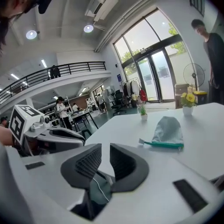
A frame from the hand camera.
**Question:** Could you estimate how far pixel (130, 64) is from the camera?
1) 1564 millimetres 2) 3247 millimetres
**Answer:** 2)

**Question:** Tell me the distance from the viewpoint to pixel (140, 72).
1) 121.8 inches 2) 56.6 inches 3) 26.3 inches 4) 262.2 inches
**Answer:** 1)

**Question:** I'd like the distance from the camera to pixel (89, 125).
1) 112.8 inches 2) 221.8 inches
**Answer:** 1)

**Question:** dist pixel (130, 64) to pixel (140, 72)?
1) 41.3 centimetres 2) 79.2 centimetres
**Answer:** 2)

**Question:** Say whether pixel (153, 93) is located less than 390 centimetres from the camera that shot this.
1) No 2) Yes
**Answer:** 2)

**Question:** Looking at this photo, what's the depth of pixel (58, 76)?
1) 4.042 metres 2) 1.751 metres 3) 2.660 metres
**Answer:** 3)

